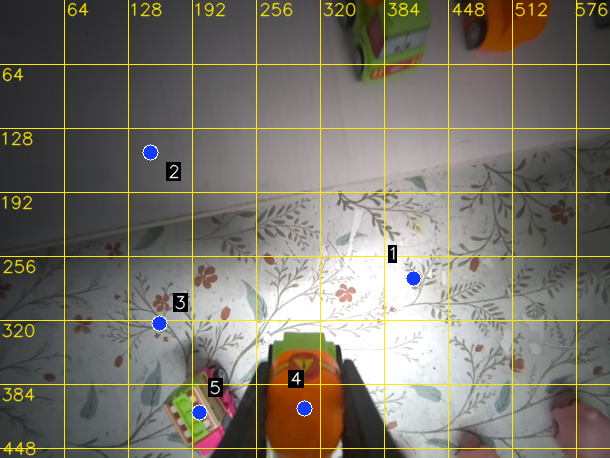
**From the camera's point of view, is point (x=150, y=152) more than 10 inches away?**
no

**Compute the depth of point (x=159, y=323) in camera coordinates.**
The depth is 7.4 inches.

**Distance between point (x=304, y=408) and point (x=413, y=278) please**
approx 5.7 inches

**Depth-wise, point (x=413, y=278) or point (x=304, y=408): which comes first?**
Point (x=304, y=408), by the look of it.

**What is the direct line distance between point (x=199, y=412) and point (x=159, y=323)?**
It comes to 2.6 inches.

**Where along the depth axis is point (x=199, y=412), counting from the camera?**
6.2 inches, roughly.

